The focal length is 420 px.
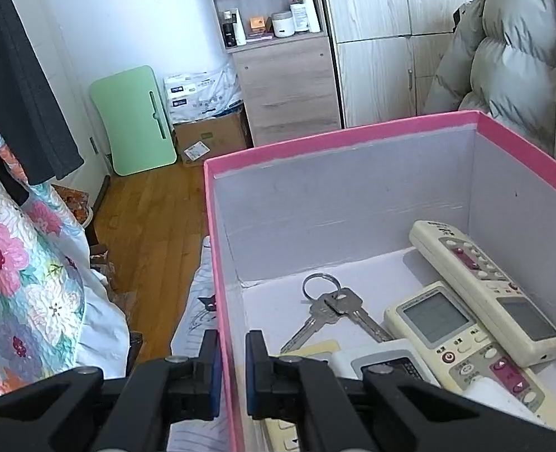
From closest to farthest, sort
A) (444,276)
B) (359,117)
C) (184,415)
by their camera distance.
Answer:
(184,415), (444,276), (359,117)

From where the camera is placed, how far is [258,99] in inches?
74.50

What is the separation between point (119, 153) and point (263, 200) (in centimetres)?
221.6

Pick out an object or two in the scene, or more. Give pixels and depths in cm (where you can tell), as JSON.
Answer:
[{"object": "round ring", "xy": [321, 286]}, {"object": "smaller white remote", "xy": [387, 357]}, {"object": "grey screen", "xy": [436, 316], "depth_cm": 24.2}, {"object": "pink cardboard box", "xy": [220, 255]}]

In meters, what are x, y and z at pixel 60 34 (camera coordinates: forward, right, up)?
(1.837, -1.128, 1.048)

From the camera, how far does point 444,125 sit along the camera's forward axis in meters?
0.268

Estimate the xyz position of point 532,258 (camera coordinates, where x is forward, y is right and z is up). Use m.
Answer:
(0.237, 0.169, -0.019)

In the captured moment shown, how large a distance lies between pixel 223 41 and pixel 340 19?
1.762 ft

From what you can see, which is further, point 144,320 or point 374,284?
point 144,320

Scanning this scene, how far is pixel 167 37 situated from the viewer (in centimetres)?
194.3

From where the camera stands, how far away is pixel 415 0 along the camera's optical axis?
64.61 inches

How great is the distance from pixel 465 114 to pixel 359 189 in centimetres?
9.4

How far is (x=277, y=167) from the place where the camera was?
0.265 m

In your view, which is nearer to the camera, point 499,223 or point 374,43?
point 499,223

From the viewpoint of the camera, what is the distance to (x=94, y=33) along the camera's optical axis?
1882 millimetres

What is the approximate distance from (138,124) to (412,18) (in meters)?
1.540

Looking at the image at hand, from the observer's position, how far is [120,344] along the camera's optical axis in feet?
3.404

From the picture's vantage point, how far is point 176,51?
1.992m
